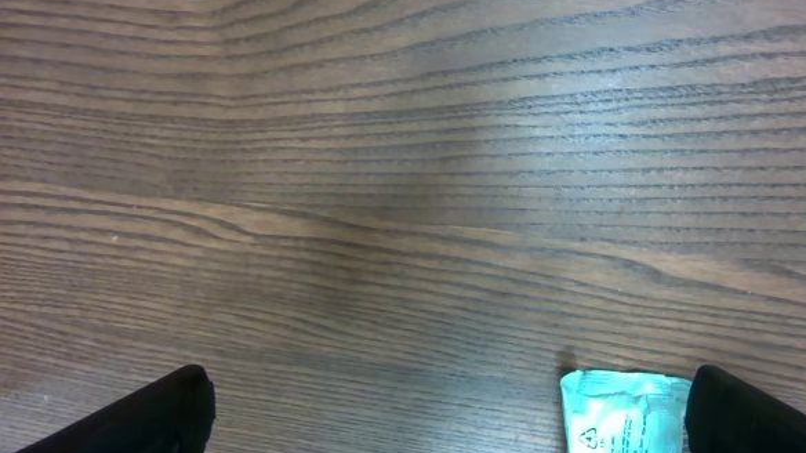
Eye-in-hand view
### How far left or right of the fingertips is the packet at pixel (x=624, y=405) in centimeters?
right: 8.3

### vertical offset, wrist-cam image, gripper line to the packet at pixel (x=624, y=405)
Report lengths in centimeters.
down: 8.6

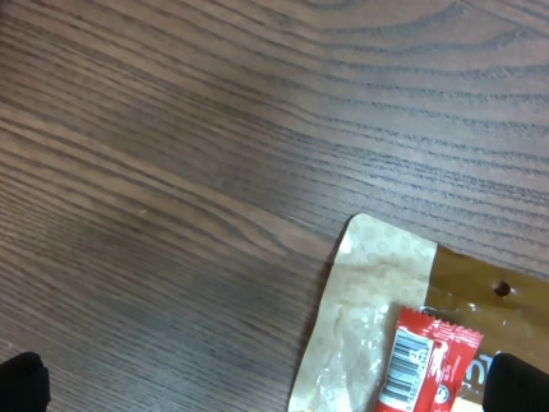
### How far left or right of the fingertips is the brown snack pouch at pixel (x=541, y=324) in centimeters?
right: 13.0

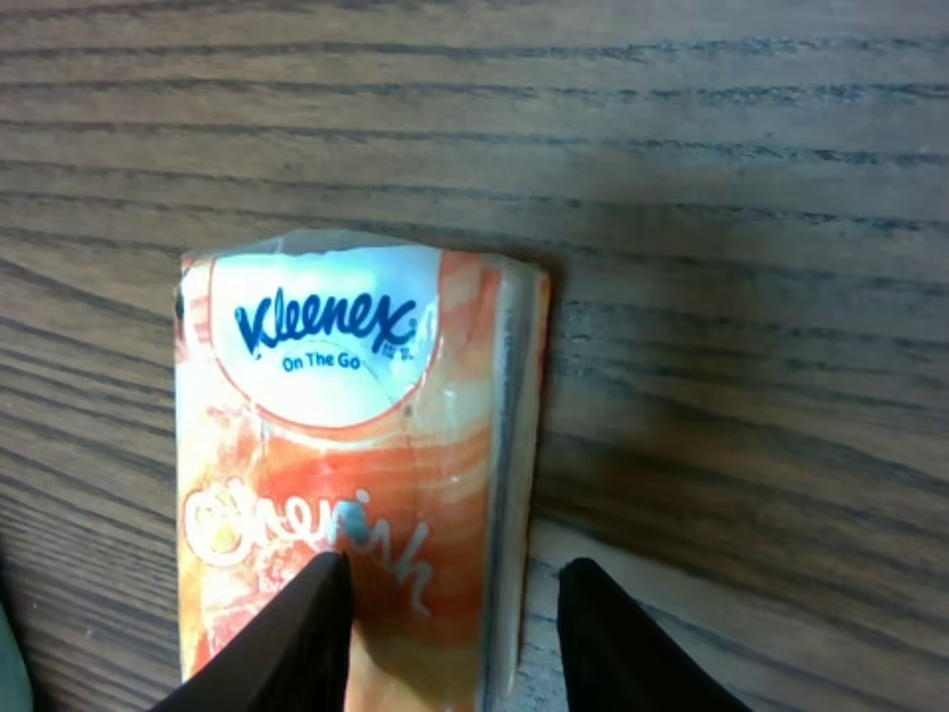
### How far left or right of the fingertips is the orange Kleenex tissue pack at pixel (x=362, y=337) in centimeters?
left: 1.3

